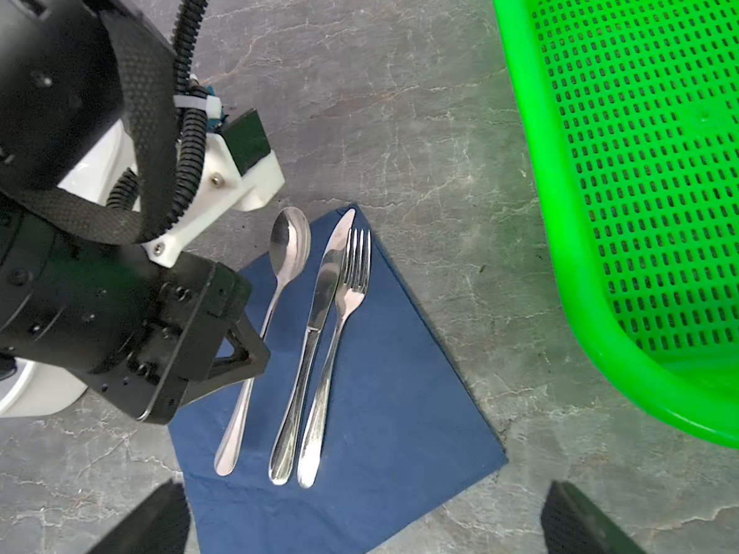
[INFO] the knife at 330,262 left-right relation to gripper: left
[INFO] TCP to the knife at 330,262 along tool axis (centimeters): 22.5
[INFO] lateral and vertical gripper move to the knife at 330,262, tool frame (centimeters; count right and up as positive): -2.2, -5.3
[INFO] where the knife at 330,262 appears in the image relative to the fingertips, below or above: above
